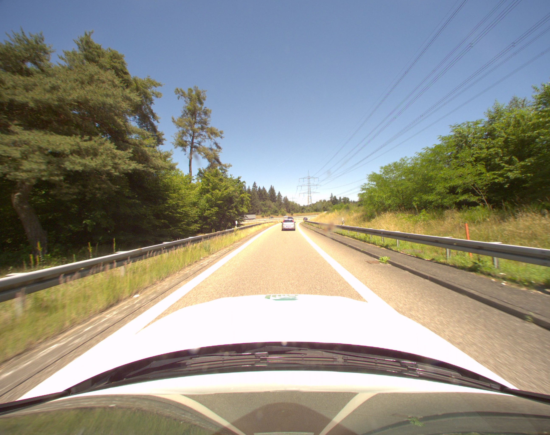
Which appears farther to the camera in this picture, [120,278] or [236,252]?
[236,252]

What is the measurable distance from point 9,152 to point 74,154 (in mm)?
1345

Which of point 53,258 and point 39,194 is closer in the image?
point 53,258

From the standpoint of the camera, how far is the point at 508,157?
11.7 meters

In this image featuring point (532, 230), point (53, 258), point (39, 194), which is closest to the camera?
point (532, 230)

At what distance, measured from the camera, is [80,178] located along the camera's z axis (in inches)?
333

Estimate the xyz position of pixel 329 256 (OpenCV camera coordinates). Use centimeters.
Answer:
(207, 163, 844)

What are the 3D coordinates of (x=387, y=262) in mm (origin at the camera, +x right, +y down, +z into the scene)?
(3572, 1508, 6793)

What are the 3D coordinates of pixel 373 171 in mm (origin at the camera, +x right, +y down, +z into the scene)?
(10356, -4867, 22577)

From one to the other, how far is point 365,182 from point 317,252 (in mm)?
16639

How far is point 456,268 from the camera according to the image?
5296 millimetres

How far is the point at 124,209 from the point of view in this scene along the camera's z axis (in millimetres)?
10365

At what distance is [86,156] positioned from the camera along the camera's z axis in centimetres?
683

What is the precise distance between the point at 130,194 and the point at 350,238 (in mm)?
12876

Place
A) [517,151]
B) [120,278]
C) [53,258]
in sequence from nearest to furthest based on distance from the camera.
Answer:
1. [120,278]
2. [53,258]
3. [517,151]

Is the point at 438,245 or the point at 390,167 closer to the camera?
the point at 438,245

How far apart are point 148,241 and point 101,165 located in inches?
321

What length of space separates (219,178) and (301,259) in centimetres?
1654

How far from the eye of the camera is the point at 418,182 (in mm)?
17310

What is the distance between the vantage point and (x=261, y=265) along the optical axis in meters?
6.70

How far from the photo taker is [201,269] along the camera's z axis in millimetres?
6212

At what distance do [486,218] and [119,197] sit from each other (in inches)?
708

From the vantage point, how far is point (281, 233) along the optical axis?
21.0 meters
